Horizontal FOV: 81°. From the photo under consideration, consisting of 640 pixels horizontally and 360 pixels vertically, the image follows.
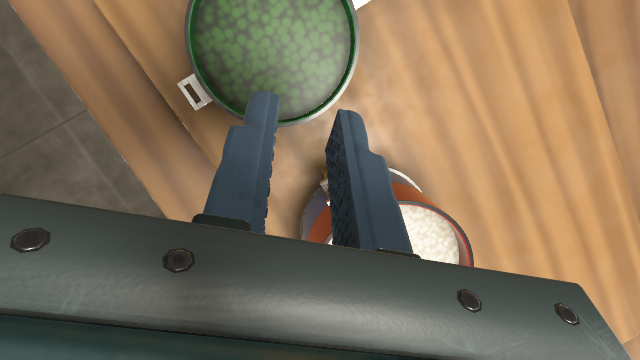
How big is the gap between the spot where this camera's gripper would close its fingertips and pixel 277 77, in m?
0.162

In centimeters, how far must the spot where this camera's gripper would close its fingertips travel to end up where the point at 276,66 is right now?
16.3

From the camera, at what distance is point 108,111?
0.335 m

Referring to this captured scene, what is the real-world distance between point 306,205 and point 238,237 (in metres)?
0.298

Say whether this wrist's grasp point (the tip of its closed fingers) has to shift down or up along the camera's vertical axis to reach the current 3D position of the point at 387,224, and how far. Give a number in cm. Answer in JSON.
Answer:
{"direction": "down", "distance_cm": 3.5}

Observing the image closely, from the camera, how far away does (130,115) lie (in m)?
0.338

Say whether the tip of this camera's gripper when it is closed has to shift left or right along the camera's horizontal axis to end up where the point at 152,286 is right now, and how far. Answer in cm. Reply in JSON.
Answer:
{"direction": "left", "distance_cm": 1.7}

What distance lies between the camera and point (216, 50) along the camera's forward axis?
289 millimetres

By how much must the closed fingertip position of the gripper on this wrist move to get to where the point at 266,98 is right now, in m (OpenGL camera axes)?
(-0.013, 0.007, 0.015)

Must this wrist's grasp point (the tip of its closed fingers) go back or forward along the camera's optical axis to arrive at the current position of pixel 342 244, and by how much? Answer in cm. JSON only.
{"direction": "back", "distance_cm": 4.8}

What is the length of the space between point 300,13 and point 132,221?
26.4 cm

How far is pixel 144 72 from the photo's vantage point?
32.9 centimetres

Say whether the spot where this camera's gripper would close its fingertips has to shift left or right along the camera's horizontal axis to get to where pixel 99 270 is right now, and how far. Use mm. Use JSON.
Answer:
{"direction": "left", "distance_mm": 25}

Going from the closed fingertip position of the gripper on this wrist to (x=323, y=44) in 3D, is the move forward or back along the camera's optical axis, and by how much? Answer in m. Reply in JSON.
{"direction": "forward", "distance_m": 0.145}

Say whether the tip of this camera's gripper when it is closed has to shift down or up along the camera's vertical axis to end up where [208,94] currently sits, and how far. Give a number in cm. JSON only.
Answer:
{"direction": "up", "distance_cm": 4.1}

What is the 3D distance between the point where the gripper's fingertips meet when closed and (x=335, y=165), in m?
0.029

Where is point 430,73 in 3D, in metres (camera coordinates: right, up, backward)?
(0.103, 0.099, -0.348)

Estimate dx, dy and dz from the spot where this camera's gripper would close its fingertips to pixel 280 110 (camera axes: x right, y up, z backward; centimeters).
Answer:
(-2.6, 3.4, -15.7)

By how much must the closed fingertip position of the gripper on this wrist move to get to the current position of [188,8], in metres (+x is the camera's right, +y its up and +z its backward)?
(-0.086, 0.098, -0.113)

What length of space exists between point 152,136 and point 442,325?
340mm
